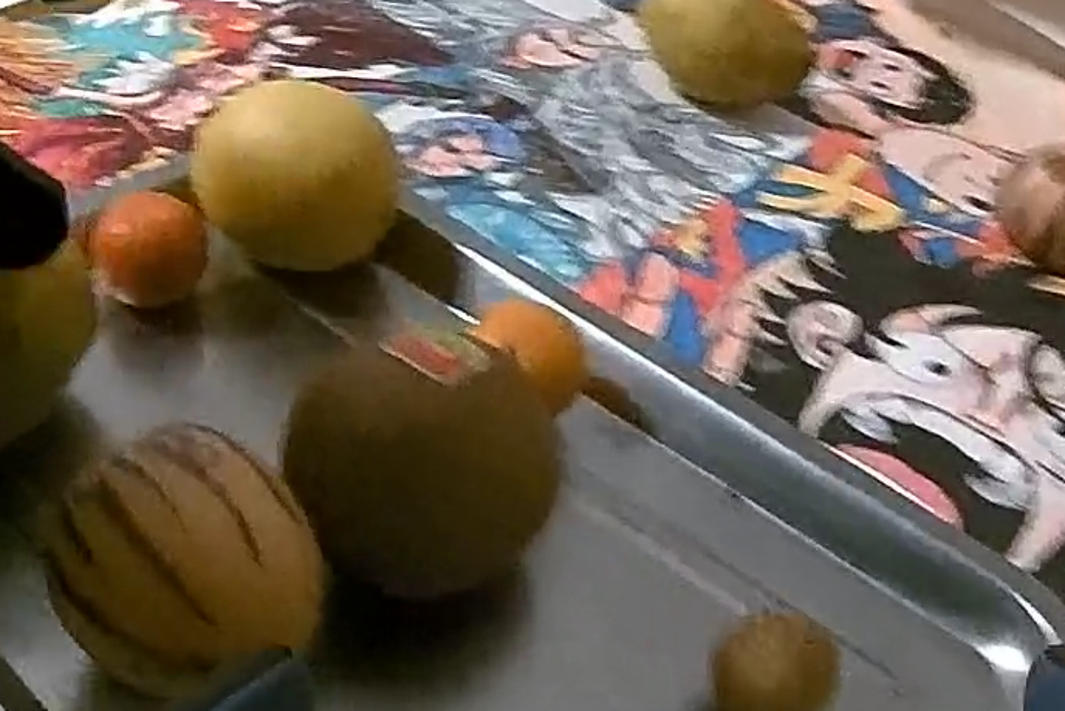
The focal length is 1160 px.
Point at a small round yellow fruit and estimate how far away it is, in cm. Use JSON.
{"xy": [773, 671], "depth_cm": 23.0}
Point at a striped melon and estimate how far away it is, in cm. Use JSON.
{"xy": [181, 559], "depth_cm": 19.2}
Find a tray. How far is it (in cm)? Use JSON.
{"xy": [966, 598], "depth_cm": 27.6}
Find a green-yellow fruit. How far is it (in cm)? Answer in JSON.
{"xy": [726, 33], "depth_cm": 43.7}
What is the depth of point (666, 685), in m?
0.247
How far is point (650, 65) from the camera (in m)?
0.480
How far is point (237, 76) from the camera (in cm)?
39.3
